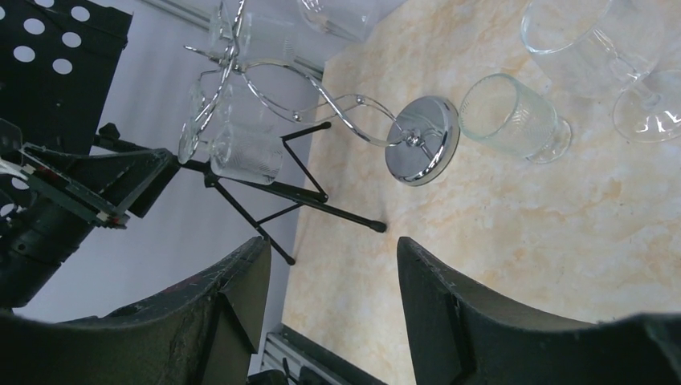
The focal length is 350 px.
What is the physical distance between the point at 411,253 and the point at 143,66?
85.5 centimetres

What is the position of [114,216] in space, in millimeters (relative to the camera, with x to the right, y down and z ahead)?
(-221, 21, 336)

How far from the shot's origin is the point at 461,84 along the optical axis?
526 mm

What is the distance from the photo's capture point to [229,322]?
92 mm

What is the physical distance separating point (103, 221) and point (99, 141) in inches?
9.98

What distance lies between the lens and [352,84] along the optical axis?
2.662 feet

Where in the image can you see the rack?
(265, 84)

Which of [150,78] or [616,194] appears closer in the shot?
[616,194]

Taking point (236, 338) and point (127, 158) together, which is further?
point (127, 158)

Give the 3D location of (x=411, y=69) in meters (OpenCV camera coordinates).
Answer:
(0.130, -0.231, 0.638)

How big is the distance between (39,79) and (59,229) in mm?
285

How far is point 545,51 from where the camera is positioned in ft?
0.739

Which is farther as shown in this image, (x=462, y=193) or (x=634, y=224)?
(x=462, y=193)

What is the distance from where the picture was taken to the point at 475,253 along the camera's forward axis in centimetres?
44.1

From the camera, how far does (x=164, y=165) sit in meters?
0.369

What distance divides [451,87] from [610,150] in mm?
255

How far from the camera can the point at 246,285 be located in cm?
10.8

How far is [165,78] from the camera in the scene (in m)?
0.792
